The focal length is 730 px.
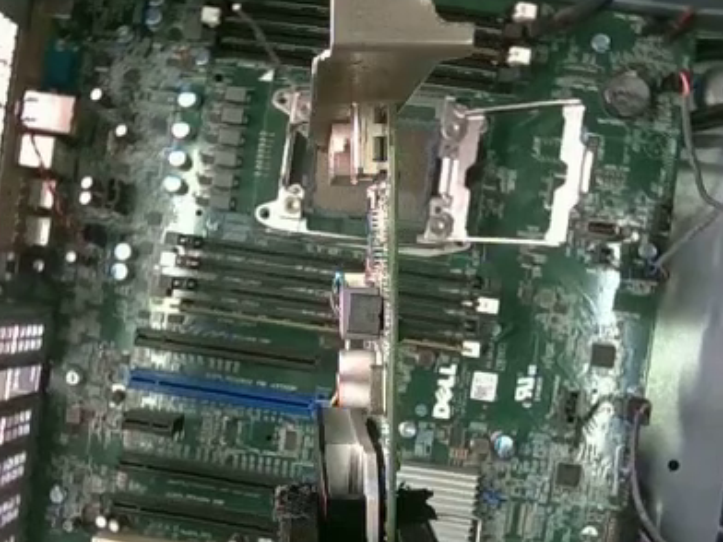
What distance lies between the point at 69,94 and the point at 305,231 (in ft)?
0.435

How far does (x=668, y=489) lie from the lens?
359 mm

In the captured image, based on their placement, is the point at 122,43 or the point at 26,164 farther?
the point at 122,43

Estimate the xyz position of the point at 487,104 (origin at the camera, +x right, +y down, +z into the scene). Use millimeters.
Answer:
(59, -79, 352)

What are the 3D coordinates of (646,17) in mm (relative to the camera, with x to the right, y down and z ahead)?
(134, -120, 355)

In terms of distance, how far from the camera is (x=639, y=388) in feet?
1.141

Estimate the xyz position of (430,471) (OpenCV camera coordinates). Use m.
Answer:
(0.032, 0.094, 0.340)

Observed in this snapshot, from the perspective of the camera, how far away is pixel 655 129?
13.91 inches

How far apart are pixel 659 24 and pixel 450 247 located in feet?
0.471

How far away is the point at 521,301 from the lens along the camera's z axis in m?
0.349

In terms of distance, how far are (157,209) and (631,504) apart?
266 millimetres

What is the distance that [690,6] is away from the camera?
0.347 m

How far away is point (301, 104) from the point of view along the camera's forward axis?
13.74 inches

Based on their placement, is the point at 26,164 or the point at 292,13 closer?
the point at 26,164

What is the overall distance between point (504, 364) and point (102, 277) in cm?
19.9

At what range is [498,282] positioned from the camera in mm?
334

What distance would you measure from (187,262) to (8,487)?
5.21 inches

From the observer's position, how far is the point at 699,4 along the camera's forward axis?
34.5 centimetres

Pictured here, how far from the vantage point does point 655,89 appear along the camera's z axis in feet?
1.162
